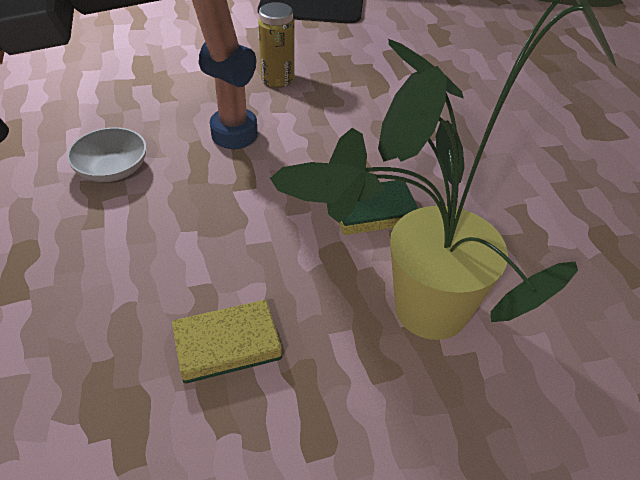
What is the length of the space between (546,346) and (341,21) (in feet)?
2.683

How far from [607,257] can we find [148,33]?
937 mm

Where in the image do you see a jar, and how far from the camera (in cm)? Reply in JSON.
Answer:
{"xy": [276, 44], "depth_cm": 101.4}

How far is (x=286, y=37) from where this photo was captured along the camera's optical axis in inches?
39.80

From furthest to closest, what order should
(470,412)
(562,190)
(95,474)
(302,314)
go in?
(562,190), (302,314), (470,412), (95,474)

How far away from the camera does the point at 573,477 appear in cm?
61.3

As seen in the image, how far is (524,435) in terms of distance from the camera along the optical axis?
643 mm

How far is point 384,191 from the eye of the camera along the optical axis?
86.4 centimetres

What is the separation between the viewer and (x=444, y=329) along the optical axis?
0.699 meters

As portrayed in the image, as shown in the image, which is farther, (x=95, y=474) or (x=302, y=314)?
(x=302, y=314)

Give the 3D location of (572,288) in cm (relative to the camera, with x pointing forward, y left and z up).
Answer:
(78.3, -32.9, -6.3)

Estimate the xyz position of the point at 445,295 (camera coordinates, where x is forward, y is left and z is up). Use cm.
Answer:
(63.2, -13.2, -5.8)

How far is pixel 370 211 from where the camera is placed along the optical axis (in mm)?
835

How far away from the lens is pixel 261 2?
1.285m

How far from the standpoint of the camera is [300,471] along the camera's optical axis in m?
0.610

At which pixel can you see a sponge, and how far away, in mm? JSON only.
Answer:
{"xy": [226, 341], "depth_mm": 684}

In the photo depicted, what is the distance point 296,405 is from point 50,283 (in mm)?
357

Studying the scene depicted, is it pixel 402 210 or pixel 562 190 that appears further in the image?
pixel 562 190

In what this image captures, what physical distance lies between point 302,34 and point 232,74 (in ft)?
1.362
